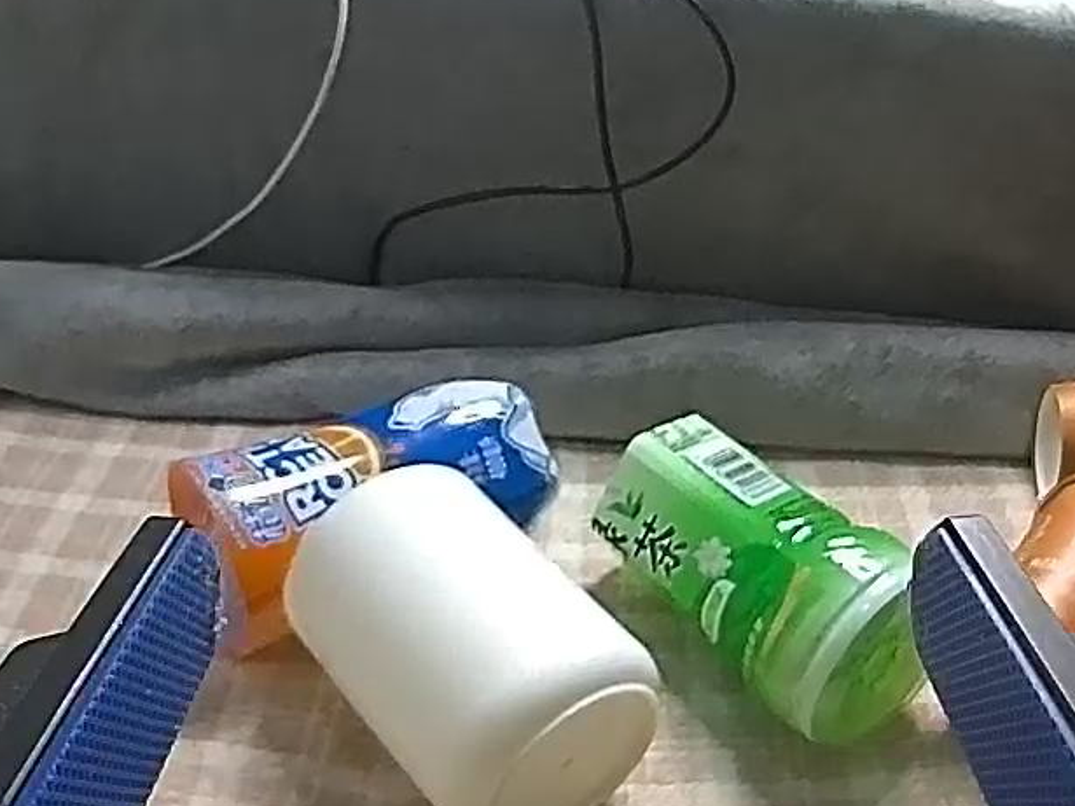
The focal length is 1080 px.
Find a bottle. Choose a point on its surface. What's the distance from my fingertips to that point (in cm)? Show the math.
Where the fingertips would meet: pixel (564, 525), depth: about 13.1 cm
Bottle: pixel (796, 591), depth: about 29.4 cm
Ahead = object depth - fingertip depth = 29.4 - 13.1 = 16.3 cm
Right of the fingertips: about 6.6 cm
Down from the fingertips: about 6.5 cm
Total distance = sqrt(ahead^2 + right^2 + down^2) = sqrt(16.3^2 + 6.6^2 + 6.5^2) = 18.7 cm
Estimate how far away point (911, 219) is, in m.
0.461
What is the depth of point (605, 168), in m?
0.453
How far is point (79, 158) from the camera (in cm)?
45.3
